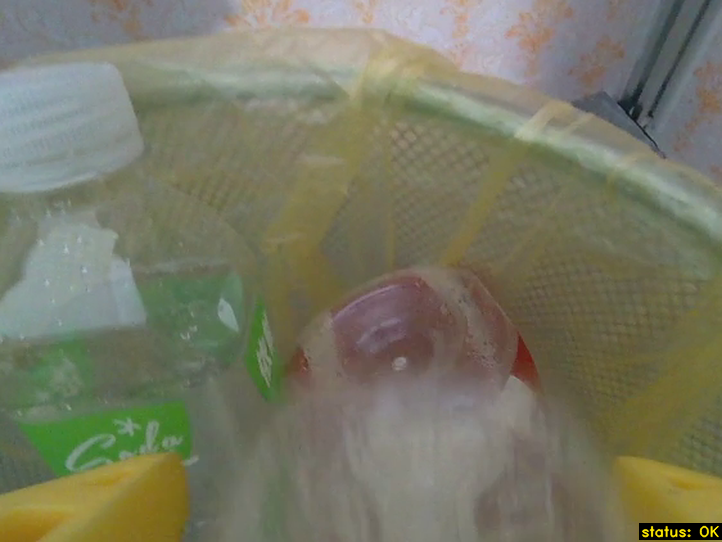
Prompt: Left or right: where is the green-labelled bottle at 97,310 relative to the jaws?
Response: left

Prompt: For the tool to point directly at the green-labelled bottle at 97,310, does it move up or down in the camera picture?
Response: up

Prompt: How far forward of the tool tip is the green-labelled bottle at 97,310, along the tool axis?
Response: 2.3 cm

